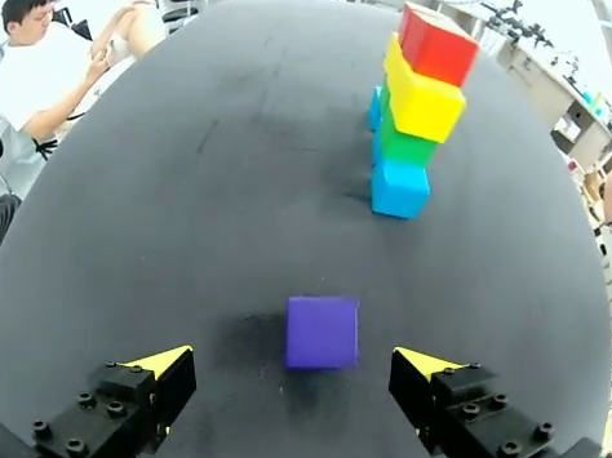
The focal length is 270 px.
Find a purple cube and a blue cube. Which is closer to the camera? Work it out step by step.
Purple cube: at (323, 327), depth: about 11.3 cm
Blue cube: at (400, 191), depth: about 15.2 cm
Depths: 11.3 < 15.2
Answer: purple cube
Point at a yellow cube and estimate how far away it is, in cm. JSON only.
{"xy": [426, 105], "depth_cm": 10.6}
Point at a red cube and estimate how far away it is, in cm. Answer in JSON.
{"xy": [438, 49], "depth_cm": 8.9}
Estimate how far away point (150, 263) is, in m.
0.151
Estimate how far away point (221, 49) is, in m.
0.276
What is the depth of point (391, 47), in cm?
13.9
